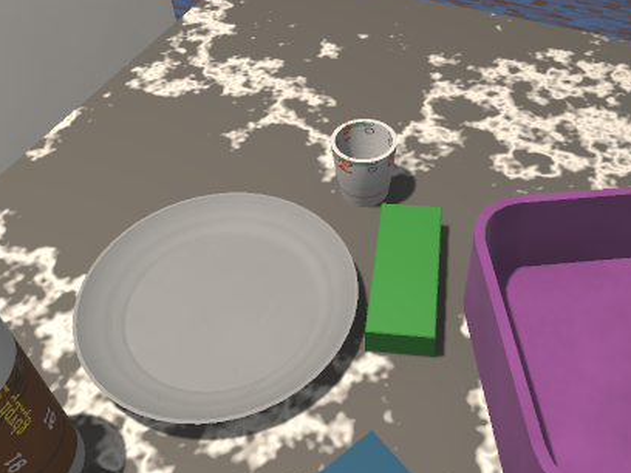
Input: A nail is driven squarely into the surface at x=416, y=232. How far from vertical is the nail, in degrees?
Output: 0 degrees
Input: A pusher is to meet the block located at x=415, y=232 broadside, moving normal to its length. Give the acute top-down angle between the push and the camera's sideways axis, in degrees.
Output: 13 degrees
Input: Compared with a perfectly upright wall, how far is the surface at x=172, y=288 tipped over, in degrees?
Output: 90 degrees
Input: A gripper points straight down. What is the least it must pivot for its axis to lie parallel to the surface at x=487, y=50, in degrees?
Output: 90 degrees
